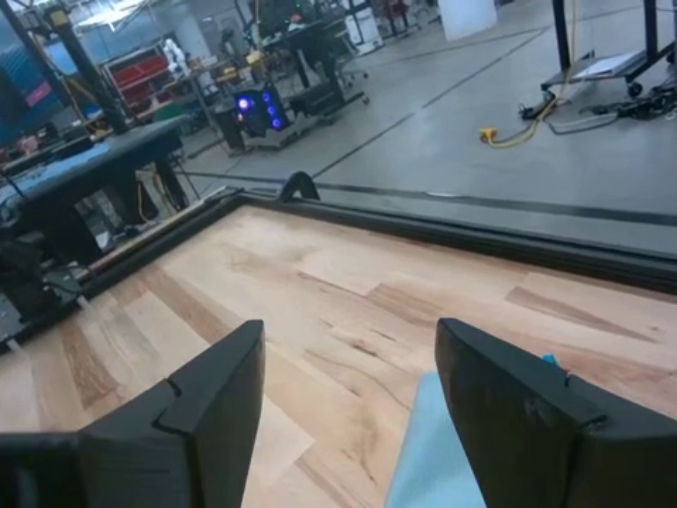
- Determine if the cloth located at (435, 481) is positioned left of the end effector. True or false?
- False.
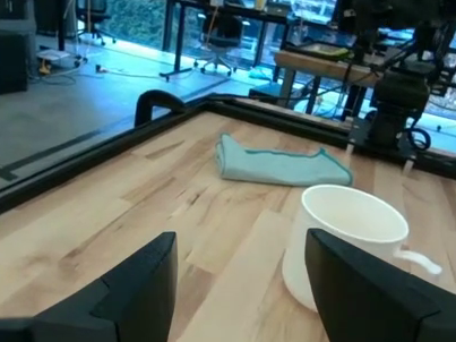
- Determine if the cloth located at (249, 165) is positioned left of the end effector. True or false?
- False.
